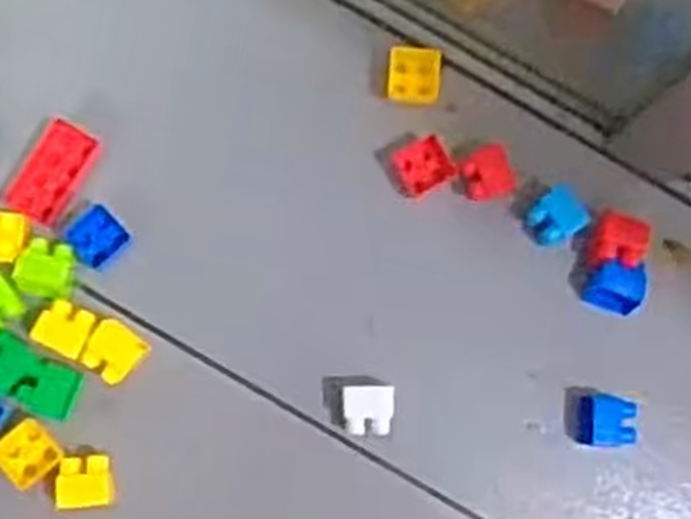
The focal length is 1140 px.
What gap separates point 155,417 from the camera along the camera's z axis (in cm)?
45.3

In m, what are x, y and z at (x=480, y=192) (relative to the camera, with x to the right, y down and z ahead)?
(0.054, -0.027, 0.455)

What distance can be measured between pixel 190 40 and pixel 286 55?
0.132 feet

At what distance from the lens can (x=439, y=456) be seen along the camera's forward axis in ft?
1.51

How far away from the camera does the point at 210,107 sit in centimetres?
46.6

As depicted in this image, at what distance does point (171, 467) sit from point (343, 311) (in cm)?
9.3

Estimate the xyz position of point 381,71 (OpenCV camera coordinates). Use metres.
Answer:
(0.015, -0.078, 0.473)

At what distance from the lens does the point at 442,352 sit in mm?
467

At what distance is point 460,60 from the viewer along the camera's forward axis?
0.48 m

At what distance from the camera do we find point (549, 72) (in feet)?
1.58

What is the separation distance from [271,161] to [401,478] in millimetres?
140

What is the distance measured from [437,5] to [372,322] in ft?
0.45

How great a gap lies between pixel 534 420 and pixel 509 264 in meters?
0.07

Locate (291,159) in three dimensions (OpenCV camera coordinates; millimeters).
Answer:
(-22, -41, 469)

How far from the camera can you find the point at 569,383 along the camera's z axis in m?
0.46

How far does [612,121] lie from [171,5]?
0.19 metres

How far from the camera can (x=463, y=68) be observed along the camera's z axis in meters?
0.48

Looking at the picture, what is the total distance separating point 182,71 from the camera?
467 millimetres
